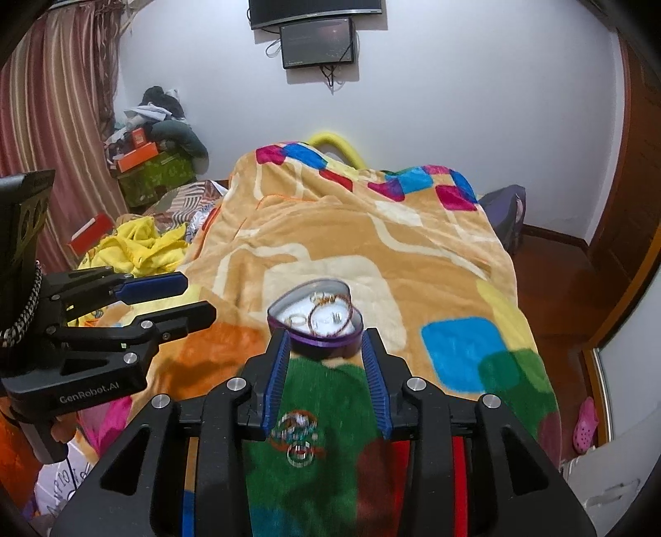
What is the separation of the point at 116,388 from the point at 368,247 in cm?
35.0

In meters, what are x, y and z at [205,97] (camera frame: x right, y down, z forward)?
(-0.784, -1.181, 1.278)

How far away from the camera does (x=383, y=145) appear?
1.31 m

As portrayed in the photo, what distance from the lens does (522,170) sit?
111.1 cm

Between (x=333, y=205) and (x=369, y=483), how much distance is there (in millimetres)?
412

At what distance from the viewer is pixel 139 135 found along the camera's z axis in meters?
1.09

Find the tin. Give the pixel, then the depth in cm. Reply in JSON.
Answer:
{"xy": [316, 320], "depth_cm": 27.2}

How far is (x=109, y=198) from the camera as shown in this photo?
1.31m

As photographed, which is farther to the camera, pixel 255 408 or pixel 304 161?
pixel 304 161

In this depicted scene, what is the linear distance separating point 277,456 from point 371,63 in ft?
5.05

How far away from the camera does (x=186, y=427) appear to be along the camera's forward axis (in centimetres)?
6.2

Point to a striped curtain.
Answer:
(50, 103)

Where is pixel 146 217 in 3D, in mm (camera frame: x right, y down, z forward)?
(-585, -188, 693)

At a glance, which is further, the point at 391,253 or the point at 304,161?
the point at 304,161

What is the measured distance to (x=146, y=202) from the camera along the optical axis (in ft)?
4.63

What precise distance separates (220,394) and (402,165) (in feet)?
5.07

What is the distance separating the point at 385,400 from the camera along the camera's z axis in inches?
2.95

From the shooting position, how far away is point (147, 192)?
134.7 cm

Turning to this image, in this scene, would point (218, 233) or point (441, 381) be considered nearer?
point (441, 381)
